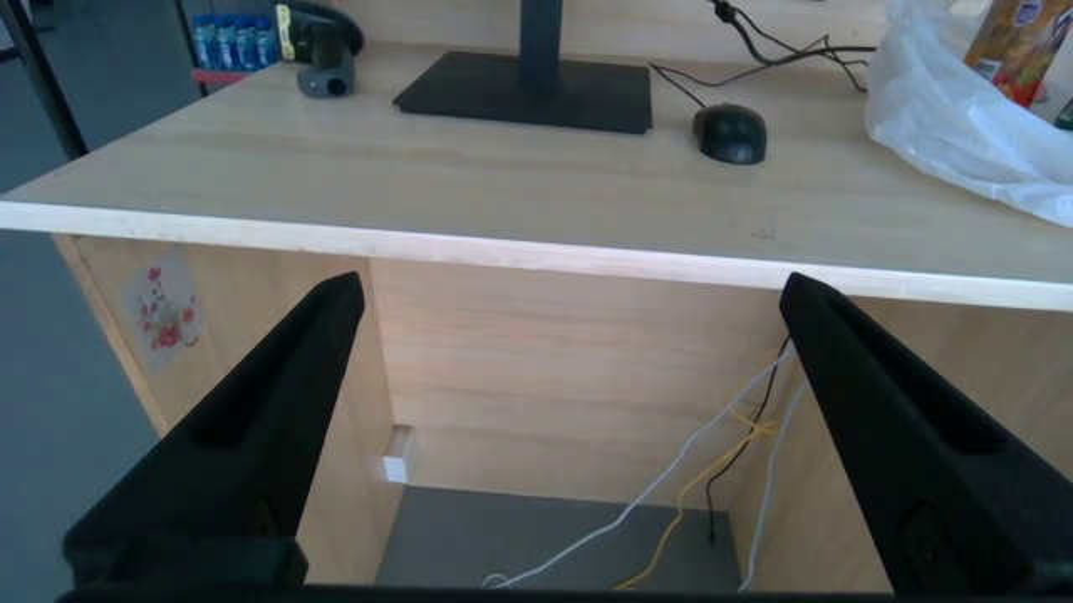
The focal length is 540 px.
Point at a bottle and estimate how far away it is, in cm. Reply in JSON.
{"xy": [225, 30], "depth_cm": 151.3}
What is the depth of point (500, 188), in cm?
34.5
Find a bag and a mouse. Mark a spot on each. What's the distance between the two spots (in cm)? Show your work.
Bag: at (959, 131), depth ≈ 38.0 cm
Mouse: at (728, 124), depth ≈ 41.5 cm
Difference in the image plane ≈ 15.3 cm
Depth difference = 41.5 − 38.0 = 3.5 cm
Total distance = √(difference in the image plane² + depth difference²) = √(15.3² + 3.5²) = 15.7 cm
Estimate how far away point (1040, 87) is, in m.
0.483
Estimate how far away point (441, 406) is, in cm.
105.1
